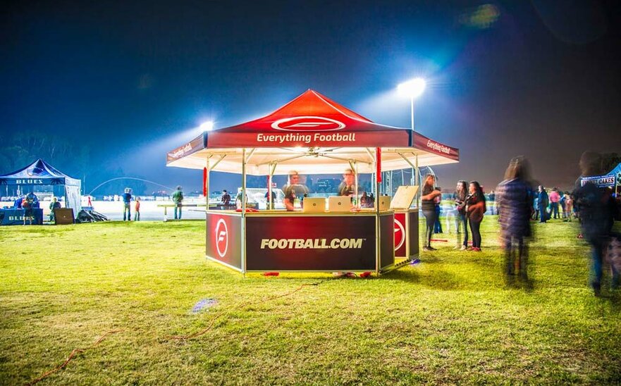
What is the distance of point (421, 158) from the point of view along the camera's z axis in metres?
10.0

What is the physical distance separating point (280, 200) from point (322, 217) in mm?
23523

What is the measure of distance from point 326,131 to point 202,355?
421 cm

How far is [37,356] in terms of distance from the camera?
3.56m

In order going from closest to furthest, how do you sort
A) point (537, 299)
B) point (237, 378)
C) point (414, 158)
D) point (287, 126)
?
point (237, 378)
point (537, 299)
point (287, 126)
point (414, 158)

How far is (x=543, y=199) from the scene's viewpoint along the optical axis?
63.8ft

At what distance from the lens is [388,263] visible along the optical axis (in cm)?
746

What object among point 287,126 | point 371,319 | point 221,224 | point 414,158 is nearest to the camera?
point 371,319

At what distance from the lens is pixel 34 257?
9422 millimetres

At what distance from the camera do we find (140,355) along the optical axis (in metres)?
3.59

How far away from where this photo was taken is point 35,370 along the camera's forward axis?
326 cm

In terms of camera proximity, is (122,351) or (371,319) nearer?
(122,351)

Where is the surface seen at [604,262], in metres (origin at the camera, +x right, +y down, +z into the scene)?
(4.52, 1.07, 5.79)

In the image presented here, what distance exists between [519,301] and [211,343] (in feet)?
13.9

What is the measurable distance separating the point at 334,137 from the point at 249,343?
3821 millimetres

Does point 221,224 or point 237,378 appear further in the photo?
point 221,224

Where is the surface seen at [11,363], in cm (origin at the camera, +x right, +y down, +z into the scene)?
(-270, 154, 340)

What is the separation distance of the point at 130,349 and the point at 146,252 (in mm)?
7142

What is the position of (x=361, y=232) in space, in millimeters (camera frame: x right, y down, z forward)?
(961, 744, 7035)

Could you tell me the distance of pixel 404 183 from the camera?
21688mm

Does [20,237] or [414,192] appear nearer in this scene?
[414,192]

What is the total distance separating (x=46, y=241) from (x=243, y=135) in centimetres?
1058

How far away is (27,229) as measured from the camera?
17.3m
